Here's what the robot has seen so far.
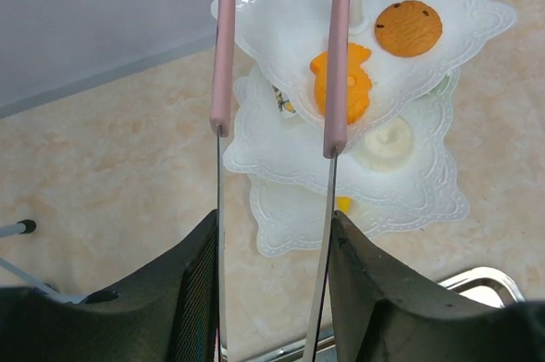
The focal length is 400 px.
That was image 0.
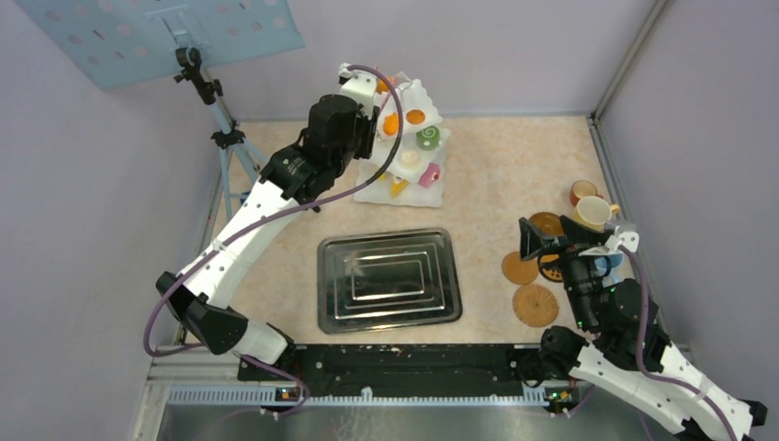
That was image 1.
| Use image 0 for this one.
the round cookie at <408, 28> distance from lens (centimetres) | 26.2 |
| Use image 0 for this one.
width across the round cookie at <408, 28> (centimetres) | 4.4 |
